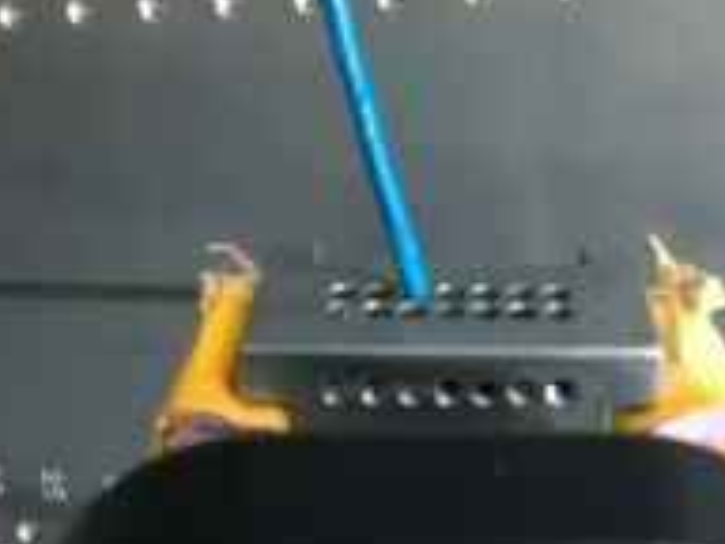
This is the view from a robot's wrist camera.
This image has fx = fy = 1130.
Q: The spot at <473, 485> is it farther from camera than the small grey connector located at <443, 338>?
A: no
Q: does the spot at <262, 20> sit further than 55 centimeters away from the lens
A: no
